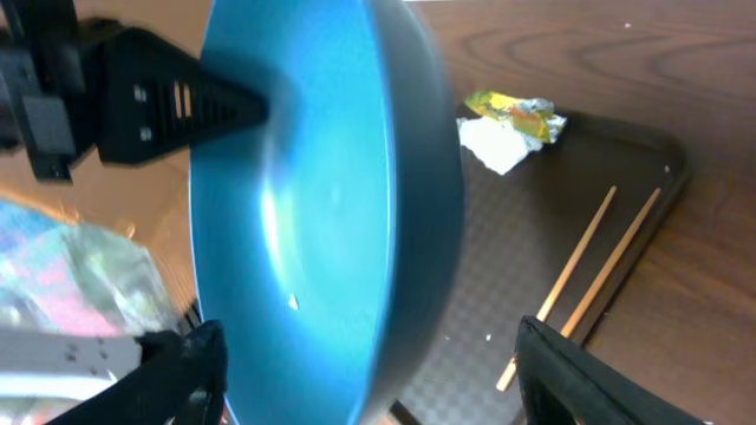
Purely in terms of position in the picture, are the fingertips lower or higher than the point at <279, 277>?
lower
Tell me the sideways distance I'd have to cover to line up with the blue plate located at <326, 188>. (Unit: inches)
left 1.0
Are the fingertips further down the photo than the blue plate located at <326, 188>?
yes
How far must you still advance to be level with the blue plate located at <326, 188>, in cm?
11.0
